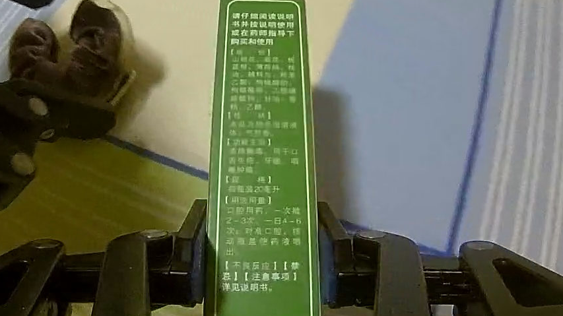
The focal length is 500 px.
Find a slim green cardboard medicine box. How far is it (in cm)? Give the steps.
Pixel: (262, 167)
Edges: (209, 169), (314, 171)
Size in the image = √((314 − 209)² + (171 − 169)²) = 105 px
Actual size ≈ 2.7 cm
Distance = focal length × actual size / size in the image = 500 × 2.7 / 105 = 12.9 cm
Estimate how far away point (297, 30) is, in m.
0.148
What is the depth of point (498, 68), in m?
0.227
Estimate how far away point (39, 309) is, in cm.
6.9
